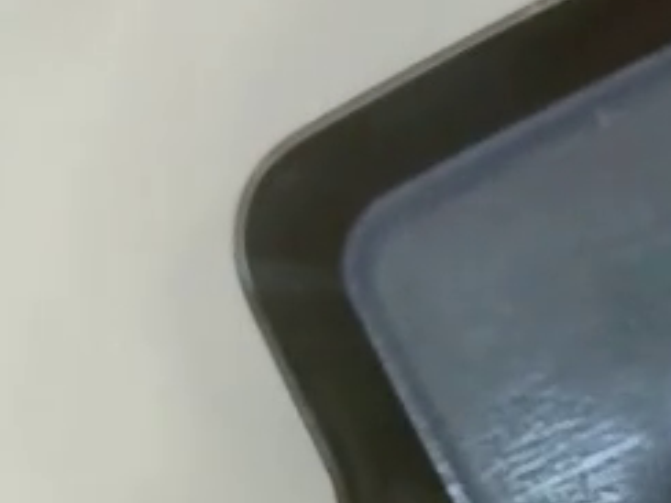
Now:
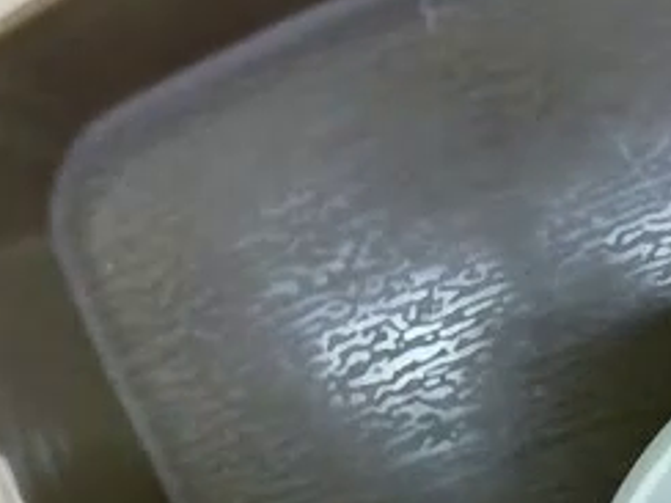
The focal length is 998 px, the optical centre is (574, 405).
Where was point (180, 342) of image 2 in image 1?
[444, 352]
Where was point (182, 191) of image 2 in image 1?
[442, 246]
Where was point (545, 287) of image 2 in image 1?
out of view
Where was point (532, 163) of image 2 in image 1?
out of view
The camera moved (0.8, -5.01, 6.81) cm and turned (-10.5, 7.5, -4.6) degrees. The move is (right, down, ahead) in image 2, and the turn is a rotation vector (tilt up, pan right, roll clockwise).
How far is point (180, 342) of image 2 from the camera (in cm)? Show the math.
Match in image 1: (444, 352)
Lens distortion: too large to triangulate
Depth ≈ 16.5 cm
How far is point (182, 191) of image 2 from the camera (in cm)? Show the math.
Match in image 1: (442, 246)
Lens distortion: too large to triangulate
Depth ≈ 15.8 cm
